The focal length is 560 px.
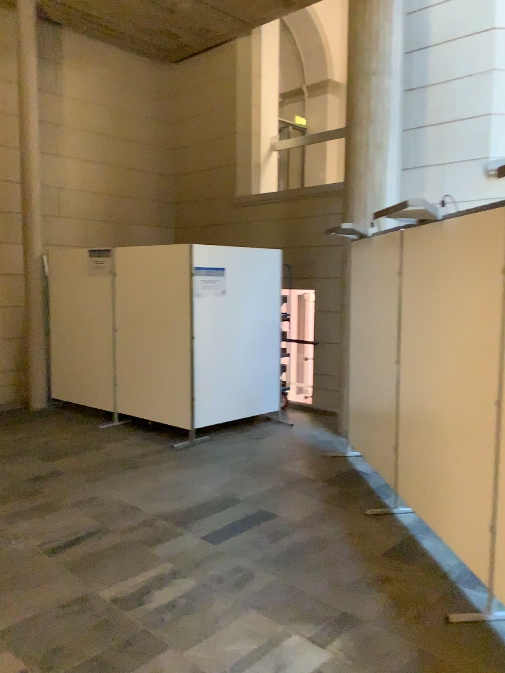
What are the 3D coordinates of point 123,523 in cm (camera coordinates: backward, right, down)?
(-360, -83, 125)

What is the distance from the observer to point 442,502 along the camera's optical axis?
3.17 metres

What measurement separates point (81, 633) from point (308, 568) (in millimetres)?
1212

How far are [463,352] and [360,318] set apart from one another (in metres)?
1.67

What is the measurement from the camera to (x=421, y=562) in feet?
10.3

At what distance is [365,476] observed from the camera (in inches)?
175

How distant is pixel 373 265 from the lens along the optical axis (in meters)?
4.27

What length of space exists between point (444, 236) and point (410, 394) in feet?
3.54

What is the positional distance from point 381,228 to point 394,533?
206cm

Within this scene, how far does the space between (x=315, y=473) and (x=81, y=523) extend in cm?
188

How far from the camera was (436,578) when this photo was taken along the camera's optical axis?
117 inches

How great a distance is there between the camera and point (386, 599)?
277 centimetres

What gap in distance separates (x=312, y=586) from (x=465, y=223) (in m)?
2.03

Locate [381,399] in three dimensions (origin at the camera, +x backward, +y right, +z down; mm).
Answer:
(-4199, 980, 532)

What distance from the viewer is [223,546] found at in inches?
130

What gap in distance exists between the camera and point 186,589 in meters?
2.86

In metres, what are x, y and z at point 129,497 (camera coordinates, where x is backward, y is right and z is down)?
(-4.02, -0.88, 1.21)

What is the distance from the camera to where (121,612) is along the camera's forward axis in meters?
2.66
